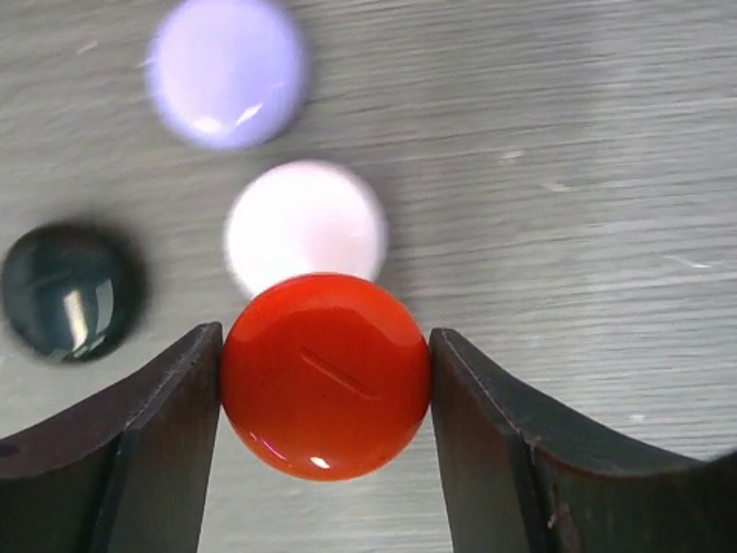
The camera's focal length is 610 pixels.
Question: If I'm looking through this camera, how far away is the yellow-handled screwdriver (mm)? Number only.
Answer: not visible

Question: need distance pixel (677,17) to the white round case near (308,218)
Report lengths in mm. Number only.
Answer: 130

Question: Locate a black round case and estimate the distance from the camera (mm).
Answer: (73,292), 192 mm

